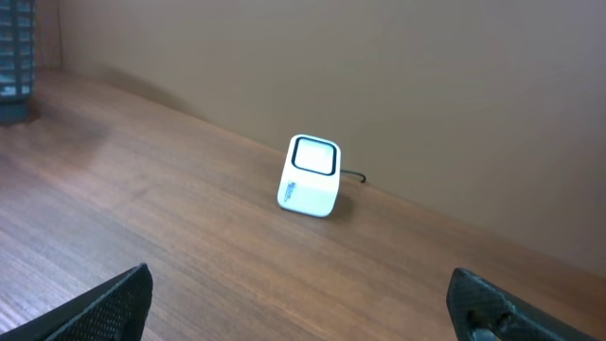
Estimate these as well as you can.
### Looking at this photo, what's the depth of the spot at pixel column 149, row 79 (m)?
0.785 metres

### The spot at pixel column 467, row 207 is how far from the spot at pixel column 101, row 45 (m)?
0.966 metres

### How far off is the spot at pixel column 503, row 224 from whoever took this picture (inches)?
22.1 inches

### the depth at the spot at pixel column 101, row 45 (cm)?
81.2 centimetres

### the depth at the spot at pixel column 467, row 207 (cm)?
57.8 centimetres

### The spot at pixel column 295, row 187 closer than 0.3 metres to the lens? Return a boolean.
false

